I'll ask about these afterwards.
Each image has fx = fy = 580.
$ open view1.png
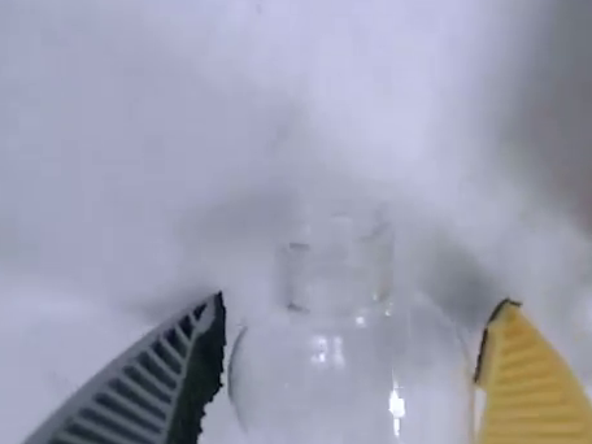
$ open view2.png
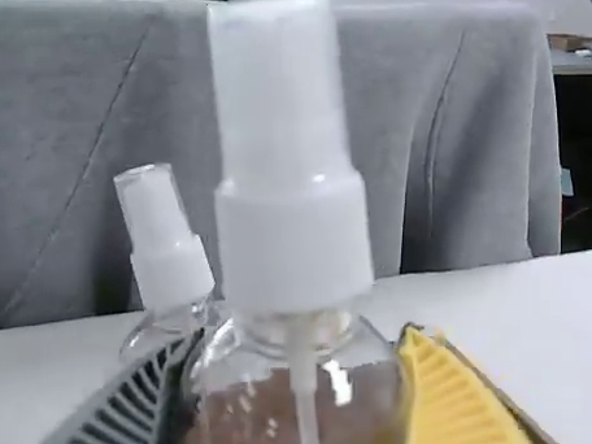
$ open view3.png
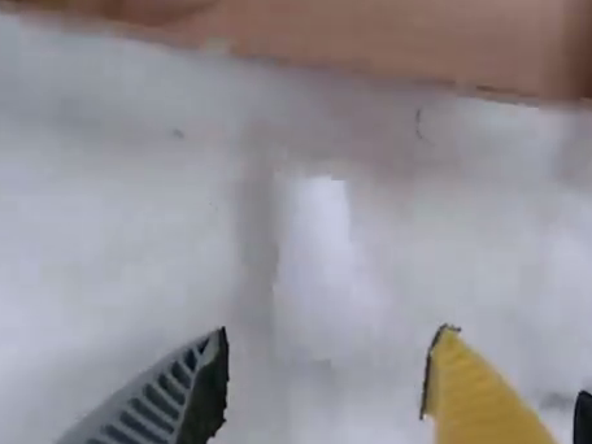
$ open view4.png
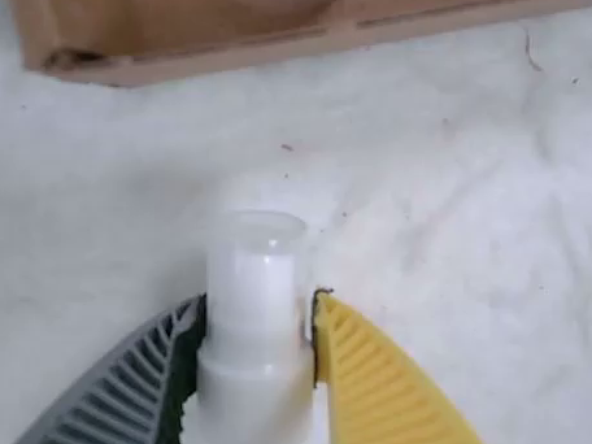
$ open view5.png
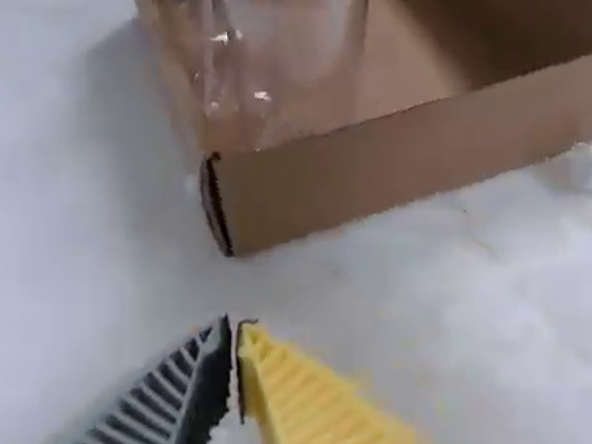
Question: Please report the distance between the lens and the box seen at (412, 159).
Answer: 20.7 centimetres

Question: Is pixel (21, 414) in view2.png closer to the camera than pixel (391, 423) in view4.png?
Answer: No

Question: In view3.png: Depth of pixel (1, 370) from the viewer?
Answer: 14.7 centimetres

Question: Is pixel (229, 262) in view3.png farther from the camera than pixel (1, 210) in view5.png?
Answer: No

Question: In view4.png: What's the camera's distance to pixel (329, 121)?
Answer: 14.0 centimetres

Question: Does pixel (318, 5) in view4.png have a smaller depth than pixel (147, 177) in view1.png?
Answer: No

